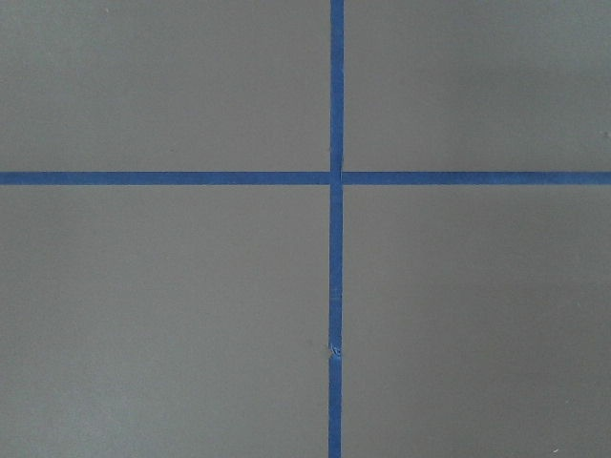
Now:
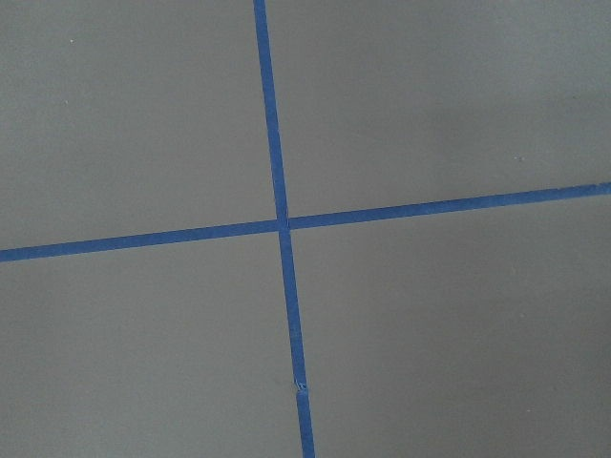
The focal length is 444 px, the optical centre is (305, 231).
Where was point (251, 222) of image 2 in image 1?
[301, 172]
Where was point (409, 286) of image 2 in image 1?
[463, 260]
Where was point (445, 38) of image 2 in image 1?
out of view
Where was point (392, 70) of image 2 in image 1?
[480, 15]
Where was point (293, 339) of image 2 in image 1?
[332, 301]
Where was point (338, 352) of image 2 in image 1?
[378, 321]
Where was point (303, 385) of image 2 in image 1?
[337, 349]
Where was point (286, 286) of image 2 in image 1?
[332, 245]
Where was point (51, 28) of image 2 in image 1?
out of view
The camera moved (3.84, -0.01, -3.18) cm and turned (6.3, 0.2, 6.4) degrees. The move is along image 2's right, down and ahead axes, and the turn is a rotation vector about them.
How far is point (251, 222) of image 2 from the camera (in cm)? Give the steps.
Same point in image 1: (301, 172)
Lens distortion: small
Without the rotation = (301, 172) rotated by (-6.3, -0.2, -6.4) degrees = (296, 222)
Disparity in x = 296 - 251 = 45 px
Pixels from centre = 296 - 305 = -9 px
Depth = (focal length * move right - pixels from centre * move ahead) / disparity = (444 * 3.84 - (-9) * (-3.18)) / 45 = (1704.96 - 28.62) / 45 = 1676.34 / 45 = 37.3 cm
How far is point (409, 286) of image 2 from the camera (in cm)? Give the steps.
Same point in image 1: (463, 260)
Lens distortion: small
Without the rotation = (463, 260) rotated by (-6.3, -0.2, -6.4) degrees = (468, 291)
Disparity in x = 468 - 409 = 59 px
Pixels from centre = 468 - 305 = 163 px
Depth = (focal length * move right - pixels from centre * move ahead) / disparity = (444 * 3.84 - 163 * (-3.18)) / 59 = (1704.96 - (-518.34)) / 59 = 2223.3 / 59 = 37.7 cm
